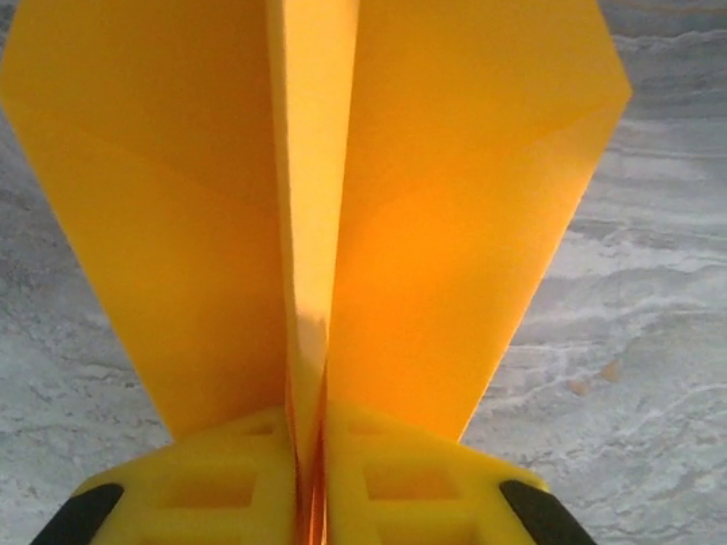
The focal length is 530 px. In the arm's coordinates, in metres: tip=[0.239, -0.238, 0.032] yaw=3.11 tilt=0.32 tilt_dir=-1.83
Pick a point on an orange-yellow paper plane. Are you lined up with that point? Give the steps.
Orange-yellow paper plane: pixel (314, 130)
Going straight down, the gripper lands at: (303, 387)
Offset right in the image ≈ -0.001 m
Offset up in the image ≈ 0.050 m
Image right, in the arm's axes = (cos(yaw), sin(yaw)) = (cos(3.11), sin(3.11)) = (-1.000, 0.032)
Image up, in the arm's axes = (-sin(yaw), cos(yaw)) = (-0.032, -1.000)
Move = offset right × image right + offset up × image up = -0.001 × (-1.000, 0.032) + 0.050 × (-0.032, -1.000) = (-0.001, -0.050) m
Goal = tip + move = (0.239, -0.238) + (-0.001, -0.050) = (0.238, -0.288) m
Length of the move = √((-0.001)² + (-0.050)²) = 0.050 m
Lined up (within 0.02 m)? 0.050 ≥ 0.02, so no
